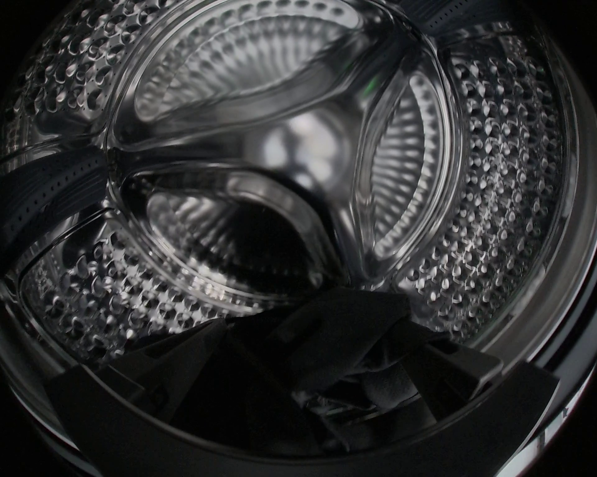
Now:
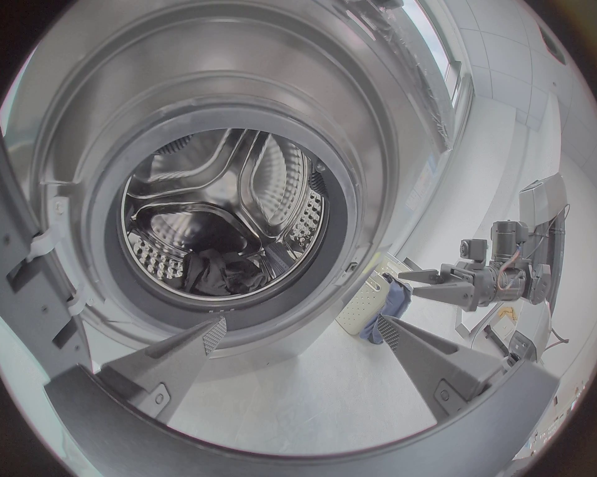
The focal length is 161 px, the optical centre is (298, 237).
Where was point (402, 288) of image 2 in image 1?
out of view
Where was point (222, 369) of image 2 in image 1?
out of view
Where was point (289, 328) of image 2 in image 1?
out of view
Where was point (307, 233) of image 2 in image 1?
[450, 282]
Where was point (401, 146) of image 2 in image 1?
out of view
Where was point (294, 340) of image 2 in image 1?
out of view
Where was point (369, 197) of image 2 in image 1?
out of view
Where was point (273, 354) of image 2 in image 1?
out of view
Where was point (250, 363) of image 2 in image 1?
out of view
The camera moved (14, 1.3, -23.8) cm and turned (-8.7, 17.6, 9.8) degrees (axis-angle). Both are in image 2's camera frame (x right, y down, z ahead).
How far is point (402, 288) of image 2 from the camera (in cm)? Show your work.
Same point in image 1: out of view, so can't triangulate
Depth by eye ≈ 51.8 cm
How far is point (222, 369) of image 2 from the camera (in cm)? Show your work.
Same point in image 1: out of view, so can't triangulate
Depth by eye ≈ 30.4 cm
